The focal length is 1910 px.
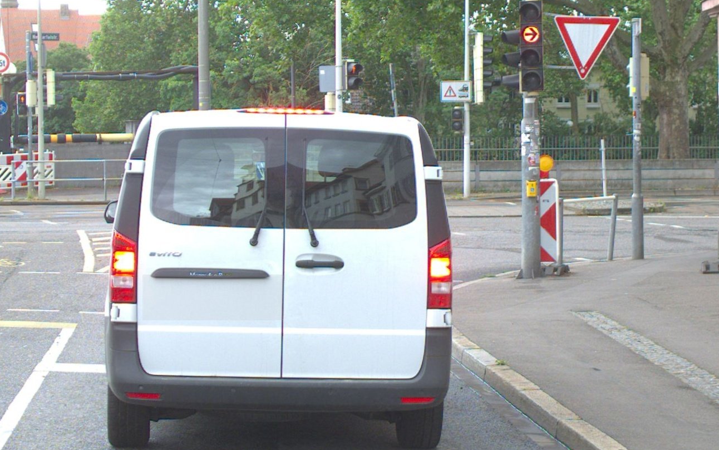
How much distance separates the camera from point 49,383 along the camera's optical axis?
13.5 m

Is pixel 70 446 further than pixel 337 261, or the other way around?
pixel 70 446

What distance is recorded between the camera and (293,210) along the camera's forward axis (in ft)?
31.6

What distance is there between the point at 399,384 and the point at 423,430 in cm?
58

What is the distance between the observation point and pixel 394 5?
163 feet

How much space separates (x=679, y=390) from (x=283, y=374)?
4.35m

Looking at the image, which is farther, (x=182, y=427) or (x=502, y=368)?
(x=502, y=368)

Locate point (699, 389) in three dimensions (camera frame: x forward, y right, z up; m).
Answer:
(13.26, 2.36, -1.14)

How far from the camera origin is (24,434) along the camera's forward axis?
1128 centimetres

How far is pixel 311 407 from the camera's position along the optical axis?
9.64m

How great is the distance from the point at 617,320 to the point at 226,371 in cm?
910

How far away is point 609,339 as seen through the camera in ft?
54.1

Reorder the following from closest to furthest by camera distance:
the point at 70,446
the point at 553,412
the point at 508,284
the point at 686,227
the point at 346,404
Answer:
the point at 346,404 < the point at 70,446 < the point at 553,412 < the point at 508,284 < the point at 686,227

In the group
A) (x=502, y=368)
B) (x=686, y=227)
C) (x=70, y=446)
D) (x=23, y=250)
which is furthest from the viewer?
(x=686, y=227)

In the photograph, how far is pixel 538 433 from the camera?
459 inches

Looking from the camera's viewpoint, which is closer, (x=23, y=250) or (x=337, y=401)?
(x=337, y=401)

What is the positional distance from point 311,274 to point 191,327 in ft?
2.18

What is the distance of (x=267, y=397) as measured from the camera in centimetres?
961

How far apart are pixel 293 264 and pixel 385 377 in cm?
75

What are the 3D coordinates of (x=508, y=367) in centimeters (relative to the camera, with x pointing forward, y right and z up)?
(1405, 110, -104)

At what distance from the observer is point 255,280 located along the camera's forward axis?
9672 mm

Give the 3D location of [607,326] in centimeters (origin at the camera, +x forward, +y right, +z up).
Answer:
(1751, 228, -92)

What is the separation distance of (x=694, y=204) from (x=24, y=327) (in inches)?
1000
